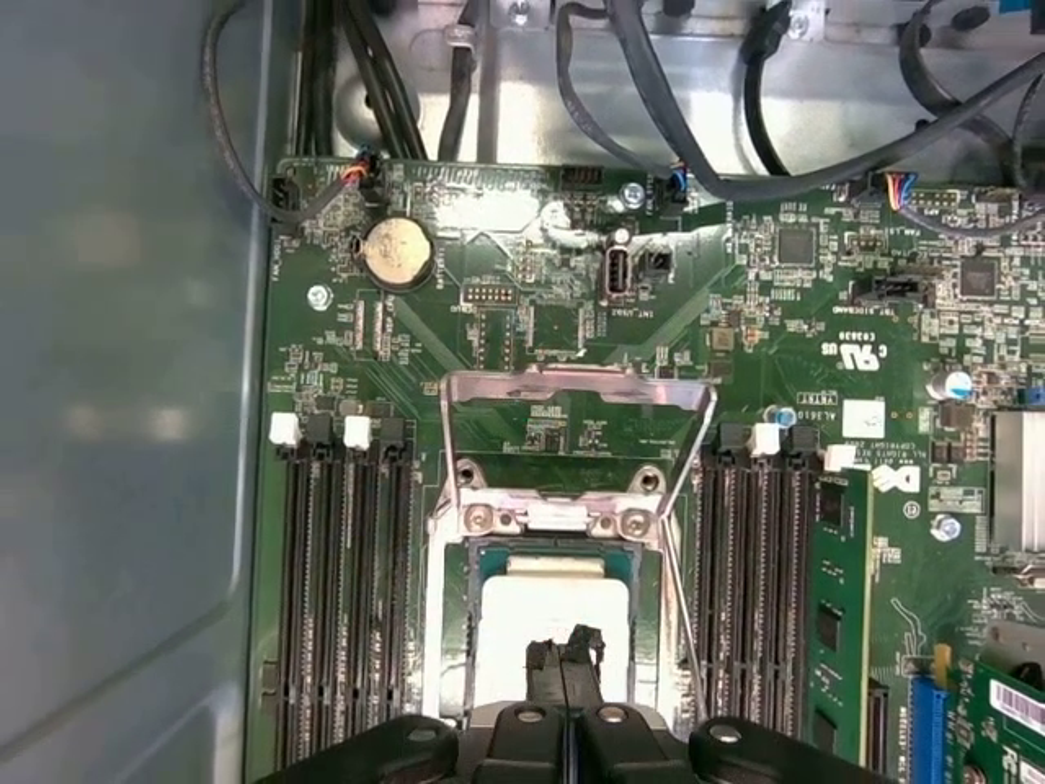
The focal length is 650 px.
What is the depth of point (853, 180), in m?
0.201
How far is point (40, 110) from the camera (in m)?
0.107
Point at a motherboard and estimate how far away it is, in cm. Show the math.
Location: (531, 366)
Edges: (260, 470), (1029, 474)
Size in pixels = √((1029 - 260)² + (474 - 470)²) = 769 px
Actual size ≈ 22.9 cm
Depth = focal length · actual size / size in pixels = 650 · 22.9 / 769 = 19.4 cm
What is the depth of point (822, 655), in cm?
18.5
